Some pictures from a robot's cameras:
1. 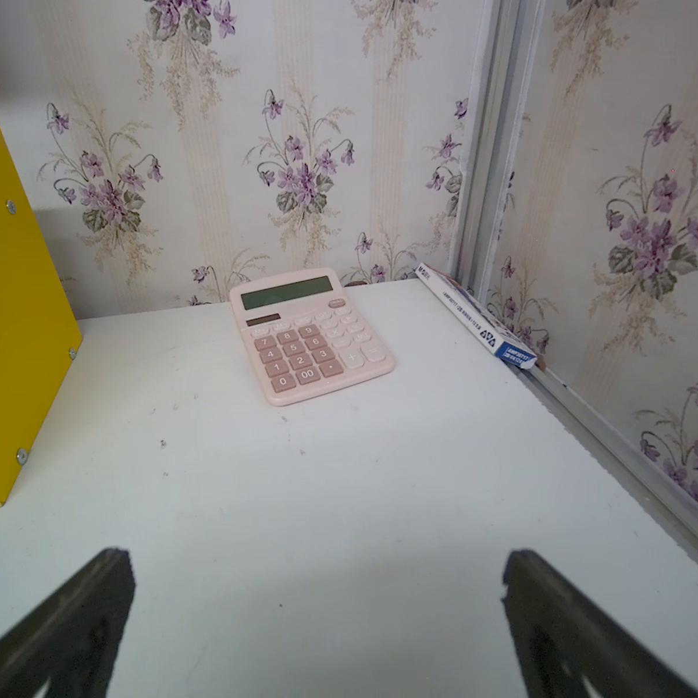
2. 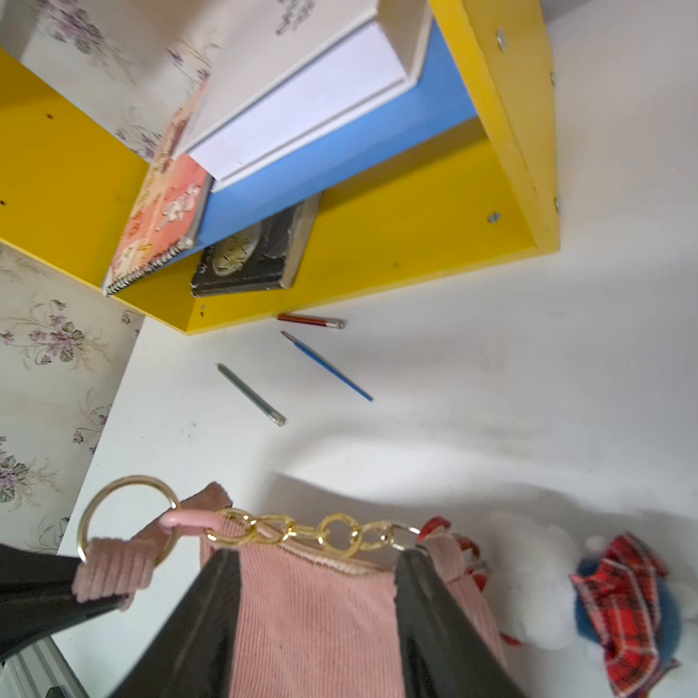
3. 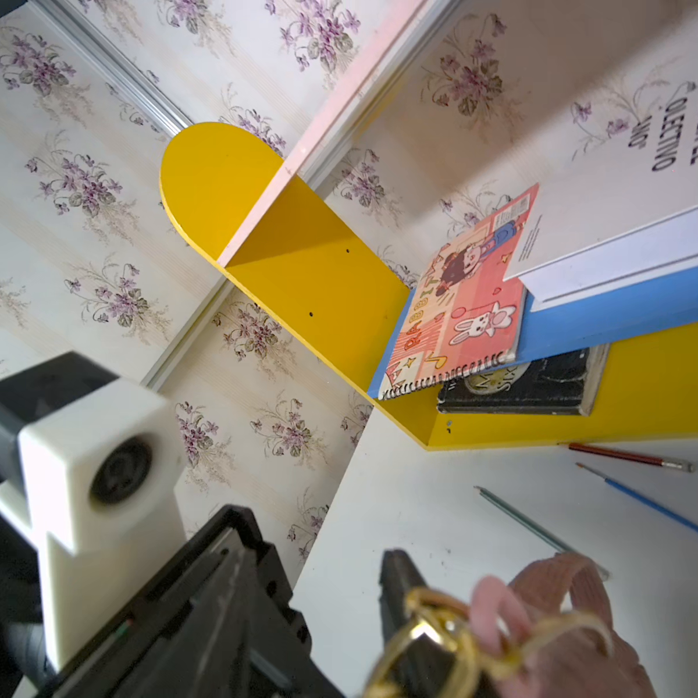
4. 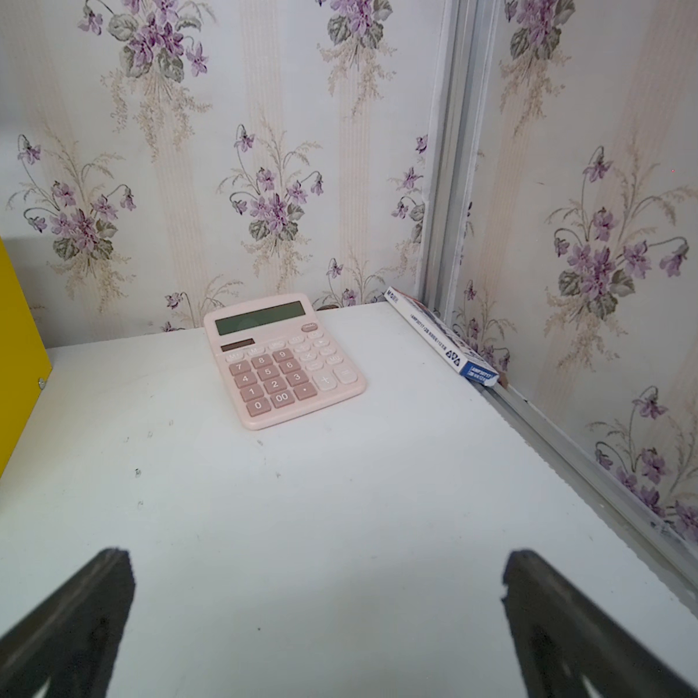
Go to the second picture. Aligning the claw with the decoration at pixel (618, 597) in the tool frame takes 13.5cm to the right and 8.1cm down.
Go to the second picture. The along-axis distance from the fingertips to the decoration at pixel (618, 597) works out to 4.7cm.
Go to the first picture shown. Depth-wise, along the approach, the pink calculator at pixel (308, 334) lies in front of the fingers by 26.9cm.
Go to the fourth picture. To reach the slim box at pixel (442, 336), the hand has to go right.
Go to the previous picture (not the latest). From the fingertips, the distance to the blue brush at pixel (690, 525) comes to 37.8cm.
